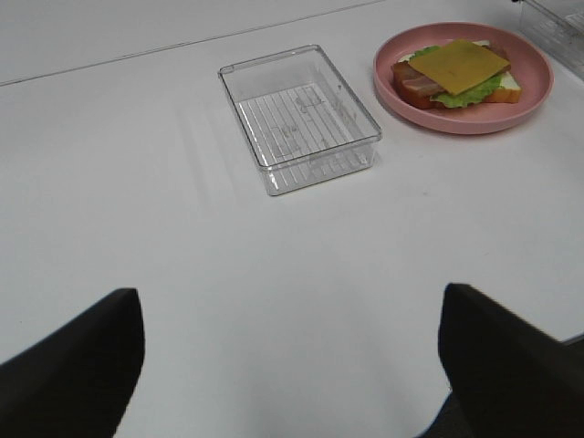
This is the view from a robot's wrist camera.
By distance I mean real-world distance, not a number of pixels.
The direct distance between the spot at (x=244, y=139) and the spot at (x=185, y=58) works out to 8.1 inches.
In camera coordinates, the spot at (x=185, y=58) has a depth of 26.0 inches.
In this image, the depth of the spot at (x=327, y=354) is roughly 14.2 inches.
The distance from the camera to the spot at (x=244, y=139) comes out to 21.2 inches.
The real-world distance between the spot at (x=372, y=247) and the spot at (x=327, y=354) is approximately 4.4 inches.
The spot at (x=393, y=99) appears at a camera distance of 21.1 inches.
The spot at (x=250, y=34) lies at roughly 27.4 inches from the camera.
